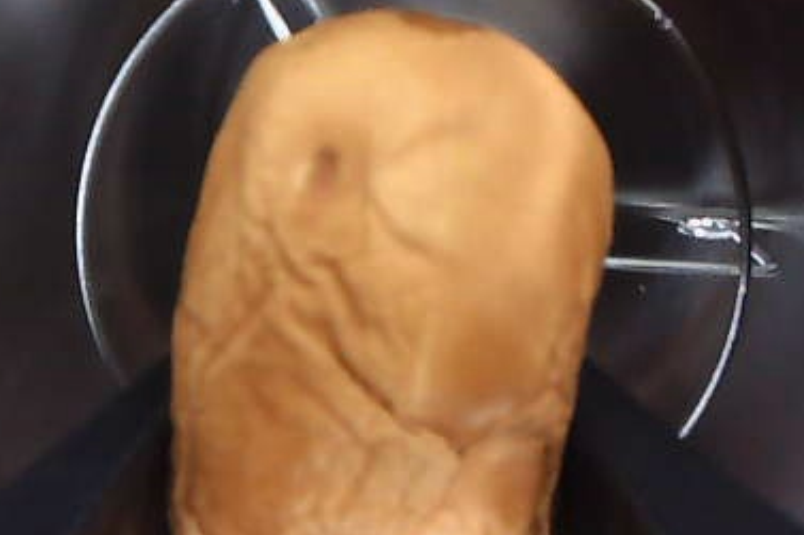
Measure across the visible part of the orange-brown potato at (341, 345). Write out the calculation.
Real size ~ 4.1 cm
Opposite edges: (174, 315), (577, 388)
Size in the image = sqrt((577 - 174)**2 + (388 - 315)**2) = 410 px
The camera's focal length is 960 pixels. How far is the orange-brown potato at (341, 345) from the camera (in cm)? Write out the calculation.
Depth = focal length * real size / size in the image = 960 * 4.1 / 410 = 9.6 cm
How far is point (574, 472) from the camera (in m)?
0.096
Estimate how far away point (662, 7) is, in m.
0.134
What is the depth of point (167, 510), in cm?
10.2
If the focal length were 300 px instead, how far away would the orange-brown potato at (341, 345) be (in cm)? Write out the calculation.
Depth = focal length * real size / size in the image = 300 * 4.1 / 410 = 3.0 cm
